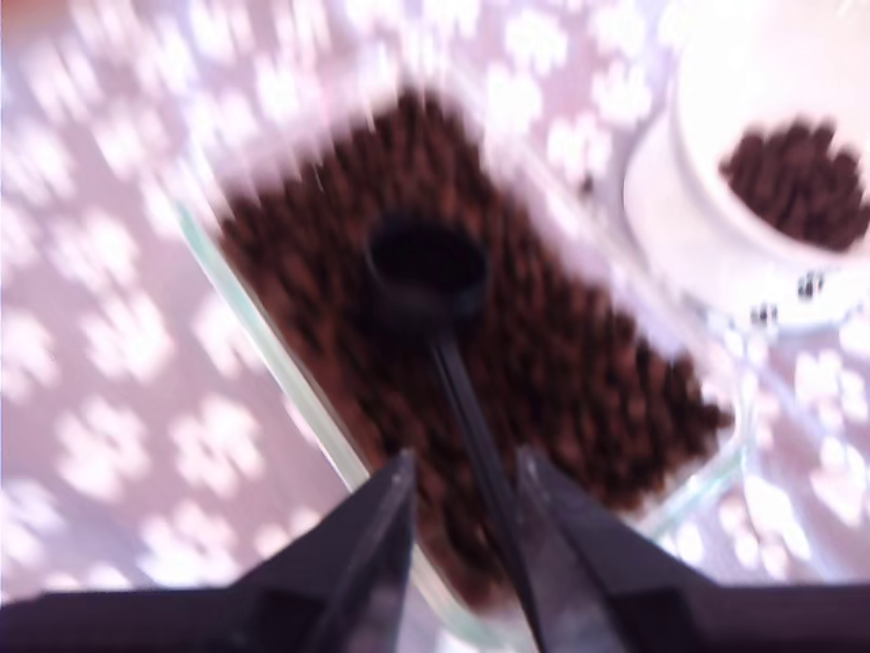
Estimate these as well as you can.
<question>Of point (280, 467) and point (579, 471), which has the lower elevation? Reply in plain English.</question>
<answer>The one that's lower is point (280, 467).</answer>
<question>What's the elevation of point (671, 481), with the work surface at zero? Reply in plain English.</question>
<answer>Measured up from the work surface, point (671, 481) is at 5.4 cm.</answer>
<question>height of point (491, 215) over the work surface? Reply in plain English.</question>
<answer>Measured up from the work surface, point (491, 215) is at 4.4 cm.</answer>
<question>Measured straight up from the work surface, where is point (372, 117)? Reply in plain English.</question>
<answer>Measured up from the work surface, point (372, 117) is at 5.1 cm.</answer>
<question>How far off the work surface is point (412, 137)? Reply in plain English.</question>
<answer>Measured up from the work surface, point (412, 137) is at 4.9 cm.</answer>
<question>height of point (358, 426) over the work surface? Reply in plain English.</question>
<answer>Point (358, 426) is 4.1 cm above the work surface.</answer>
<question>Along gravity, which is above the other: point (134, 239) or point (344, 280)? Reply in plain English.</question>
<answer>The one that's higher is point (344, 280).</answer>
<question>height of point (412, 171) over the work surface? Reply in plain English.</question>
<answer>Point (412, 171) is 4.6 cm above the work surface.</answer>
